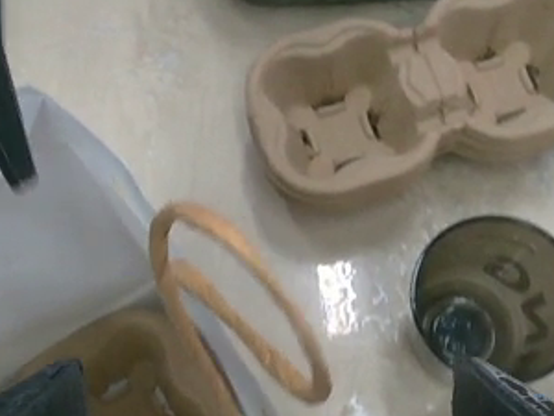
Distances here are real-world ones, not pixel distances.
[request] For the log: distance between the spot at pixel column 344, row 259 and the spot at pixel column 405, row 402? A rough figure will do.
[reply] I get 10 cm.
[request] Who's farther from the camera here, the spot at pixel column 37, row 8 or the spot at pixel column 407, row 261?
[reply] I think the spot at pixel column 37, row 8.
[request] What is the true 3D distance from the spot at pixel column 407, row 261 to the spot at pixel column 37, row 8? A rough figure will do.
[reply] Looks like 32 cm.
